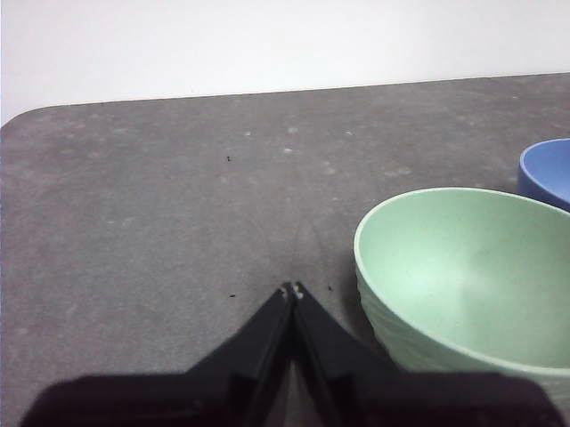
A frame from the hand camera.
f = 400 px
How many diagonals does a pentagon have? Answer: A pentagon has five diagonals.
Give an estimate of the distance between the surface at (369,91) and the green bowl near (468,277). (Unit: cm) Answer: 54.5 centimeters.
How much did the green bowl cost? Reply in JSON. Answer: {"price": null, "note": "can't tell from the photo"}
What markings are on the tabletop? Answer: Small dark specks and faint scuffs
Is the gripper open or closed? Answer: Closed
